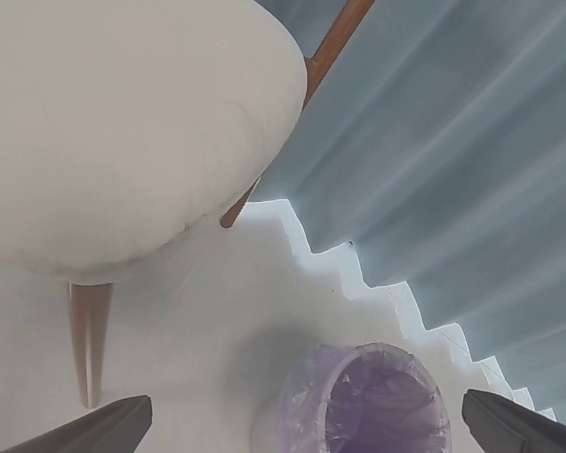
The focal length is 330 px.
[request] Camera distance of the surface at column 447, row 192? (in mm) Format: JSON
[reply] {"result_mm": 585}
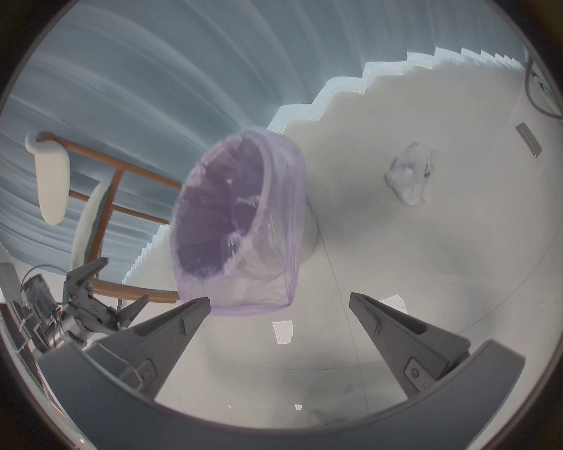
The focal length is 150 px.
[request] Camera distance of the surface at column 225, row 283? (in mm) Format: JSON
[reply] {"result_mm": 141}
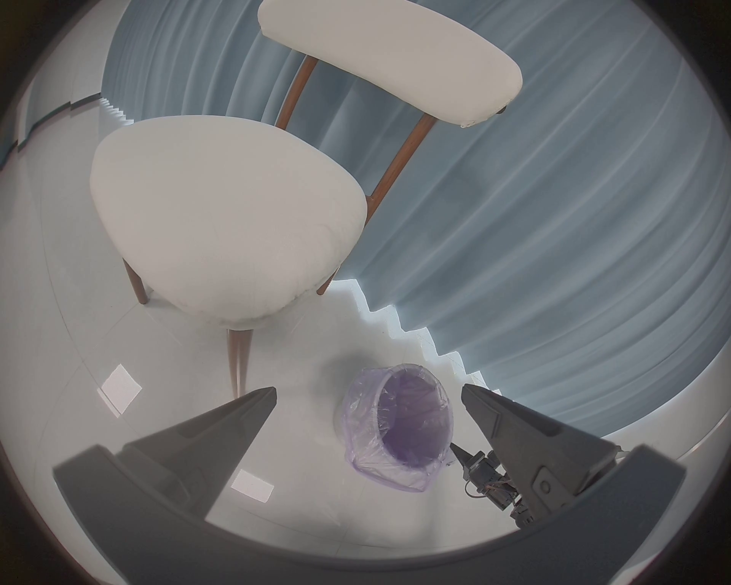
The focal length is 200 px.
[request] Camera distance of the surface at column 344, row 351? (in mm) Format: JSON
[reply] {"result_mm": 622}
